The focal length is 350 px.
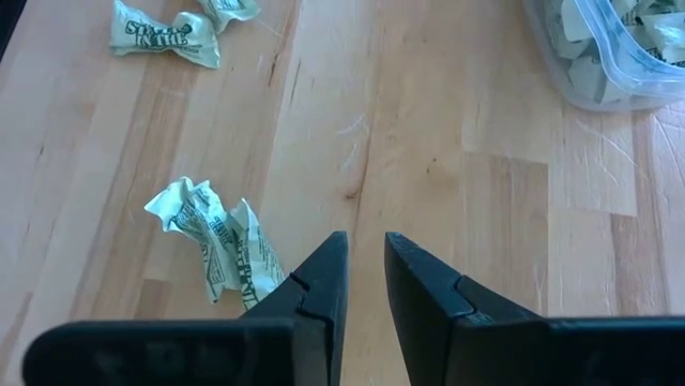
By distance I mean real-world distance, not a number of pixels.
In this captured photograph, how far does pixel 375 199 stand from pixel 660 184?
0.141m

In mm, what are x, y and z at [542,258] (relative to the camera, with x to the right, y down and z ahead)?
(92, 30, 158)

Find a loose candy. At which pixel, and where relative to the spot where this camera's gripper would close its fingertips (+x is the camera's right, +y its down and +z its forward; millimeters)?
[215, 241], offset (-60, 1, 30)

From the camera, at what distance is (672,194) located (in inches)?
6.59

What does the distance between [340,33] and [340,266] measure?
0.464ft

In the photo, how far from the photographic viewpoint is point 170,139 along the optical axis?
0.540 feet

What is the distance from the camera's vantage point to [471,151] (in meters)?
0.169

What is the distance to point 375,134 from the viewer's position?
16.9 cm

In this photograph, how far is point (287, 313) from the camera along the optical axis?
0.060 meters

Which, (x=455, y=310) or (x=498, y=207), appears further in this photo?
(x=498, y=207)

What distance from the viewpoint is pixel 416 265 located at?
8.2 cm

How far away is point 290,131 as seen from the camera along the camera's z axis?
0.550 ft

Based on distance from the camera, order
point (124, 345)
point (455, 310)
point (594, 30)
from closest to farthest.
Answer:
point (124, 345) < point (455, 310) < point (594, 30)

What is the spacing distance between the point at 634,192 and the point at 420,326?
15.6 centimetres

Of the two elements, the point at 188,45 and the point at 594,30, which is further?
the point at 188,45

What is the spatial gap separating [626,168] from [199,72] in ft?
0.711

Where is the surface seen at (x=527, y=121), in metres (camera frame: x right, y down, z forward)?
(0.094, -0.035, 0.174)

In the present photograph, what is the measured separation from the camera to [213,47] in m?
0.173
